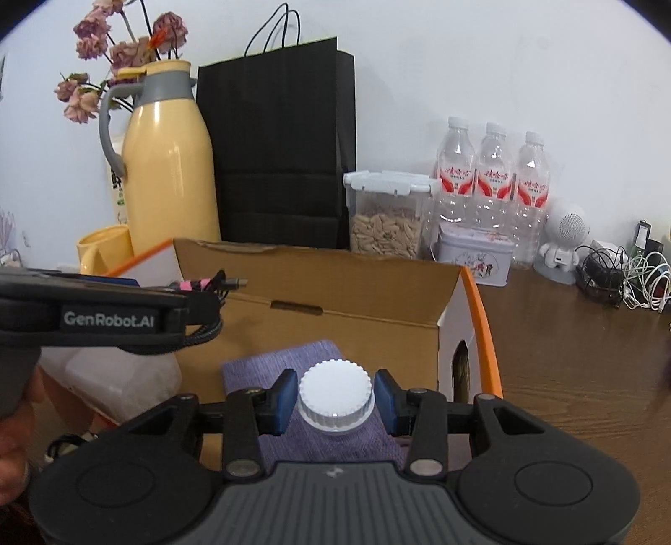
What depth would a depth sensor at the camera report for the spot at x=228, y=355? In inches, please. -> 10.5
What's the camera depth reading for the spot at x=565, y=335? In inches, please. -> 11.4
Give the depth of the spot at x=142, y=246 relative to the camera. In inches, please. -> 14.4
